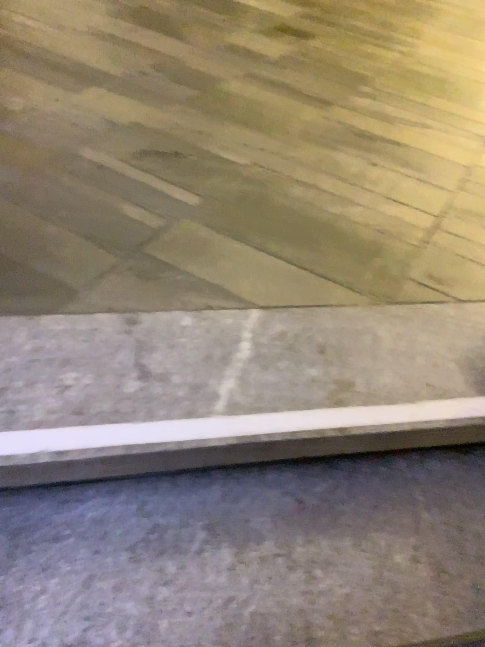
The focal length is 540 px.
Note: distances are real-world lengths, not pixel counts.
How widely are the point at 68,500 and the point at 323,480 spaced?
51 centimetres

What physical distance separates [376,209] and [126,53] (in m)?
1.47

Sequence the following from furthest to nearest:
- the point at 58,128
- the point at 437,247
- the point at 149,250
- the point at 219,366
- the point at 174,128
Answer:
1. the point at 174,128
2. the point at 58,128
3. the point at 437,247
4. the point at 149,250
5. the point at 219,366

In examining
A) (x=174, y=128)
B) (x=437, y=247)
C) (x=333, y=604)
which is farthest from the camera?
(x=174, y=128)

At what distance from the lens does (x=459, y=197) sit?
1861mm

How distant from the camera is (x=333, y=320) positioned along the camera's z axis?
128 centimetres

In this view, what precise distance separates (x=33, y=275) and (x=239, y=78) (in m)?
1.58

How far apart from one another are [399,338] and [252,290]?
1.19 feet

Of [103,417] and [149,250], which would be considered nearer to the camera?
[103,417]

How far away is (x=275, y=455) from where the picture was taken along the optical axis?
1073 millimetres

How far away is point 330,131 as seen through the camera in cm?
211

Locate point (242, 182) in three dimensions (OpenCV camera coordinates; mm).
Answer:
(3, -425, 1707)

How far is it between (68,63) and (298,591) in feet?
7.06

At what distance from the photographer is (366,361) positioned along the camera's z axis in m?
1.19

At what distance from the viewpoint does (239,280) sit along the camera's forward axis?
1.33 meters

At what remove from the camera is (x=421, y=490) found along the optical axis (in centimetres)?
114

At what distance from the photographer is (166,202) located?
1.56m

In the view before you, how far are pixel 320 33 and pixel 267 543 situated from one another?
10.1ft

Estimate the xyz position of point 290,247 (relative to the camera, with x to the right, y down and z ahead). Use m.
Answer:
(0.13, -0.19, 1.47)

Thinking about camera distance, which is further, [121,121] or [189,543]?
[121,121]

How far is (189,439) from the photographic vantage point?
38.3 inches

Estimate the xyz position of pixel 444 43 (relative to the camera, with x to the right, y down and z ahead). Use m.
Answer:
(1.34, -1.80, 3.56)

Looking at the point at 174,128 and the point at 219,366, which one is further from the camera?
the point at 174,128
